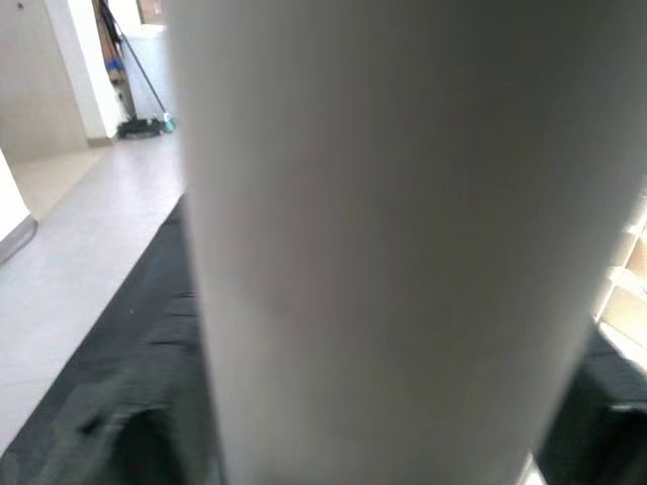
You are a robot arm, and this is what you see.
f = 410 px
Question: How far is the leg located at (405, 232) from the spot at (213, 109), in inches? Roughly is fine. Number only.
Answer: 1

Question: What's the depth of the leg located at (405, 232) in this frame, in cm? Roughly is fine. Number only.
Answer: 4

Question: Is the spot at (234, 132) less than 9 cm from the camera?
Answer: yes

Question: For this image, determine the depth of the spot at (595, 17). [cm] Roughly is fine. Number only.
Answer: 4

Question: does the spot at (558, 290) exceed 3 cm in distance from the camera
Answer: yes

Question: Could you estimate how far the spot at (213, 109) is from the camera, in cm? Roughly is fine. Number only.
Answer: 5

